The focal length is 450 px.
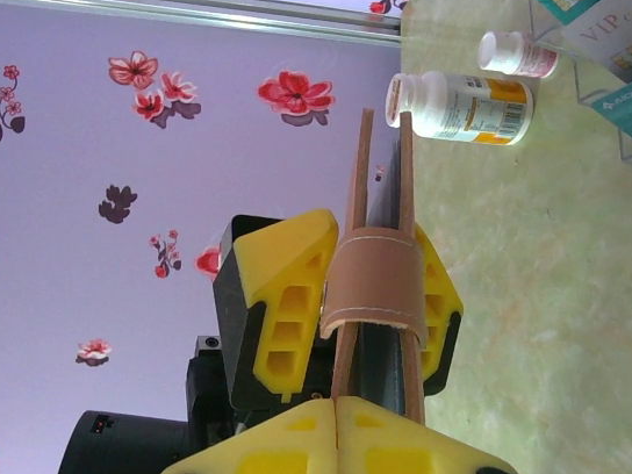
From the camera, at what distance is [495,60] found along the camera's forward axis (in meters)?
0.317

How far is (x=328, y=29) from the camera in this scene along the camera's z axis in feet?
2.341

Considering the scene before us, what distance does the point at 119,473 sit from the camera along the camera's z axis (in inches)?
7.07

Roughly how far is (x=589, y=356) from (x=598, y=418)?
0.038m

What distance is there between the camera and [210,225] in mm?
671

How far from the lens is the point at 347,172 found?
0.715 meters

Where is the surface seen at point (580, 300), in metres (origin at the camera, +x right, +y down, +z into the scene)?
(0.173, 0.041, 0.289)

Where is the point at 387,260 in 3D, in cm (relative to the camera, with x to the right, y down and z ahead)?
(1.6, 0.5, 10.3)

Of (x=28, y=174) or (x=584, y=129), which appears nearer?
(x=584, y=129)

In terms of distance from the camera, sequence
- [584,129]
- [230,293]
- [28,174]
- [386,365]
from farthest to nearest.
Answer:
[28,174] → [584,129] → [230,293] → [386,365]

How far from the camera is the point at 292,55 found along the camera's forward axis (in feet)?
2.351

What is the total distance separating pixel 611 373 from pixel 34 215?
68.3 centimetres

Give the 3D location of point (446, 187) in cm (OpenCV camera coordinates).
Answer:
(14.3, -5.4, 49.1)

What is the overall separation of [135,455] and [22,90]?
0.642 m

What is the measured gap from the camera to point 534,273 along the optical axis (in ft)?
1.102

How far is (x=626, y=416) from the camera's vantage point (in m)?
0.250

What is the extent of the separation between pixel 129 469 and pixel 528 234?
0.308 meters

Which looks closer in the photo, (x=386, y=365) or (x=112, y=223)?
(x=386, y=365)

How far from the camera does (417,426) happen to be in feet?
0.246

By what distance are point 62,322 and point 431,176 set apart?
1.727 feet

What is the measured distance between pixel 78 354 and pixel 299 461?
0.649m

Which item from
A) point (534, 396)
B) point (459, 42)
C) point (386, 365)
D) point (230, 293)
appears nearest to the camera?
point (386, 365)

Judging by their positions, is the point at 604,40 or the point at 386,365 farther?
the point at 604,40
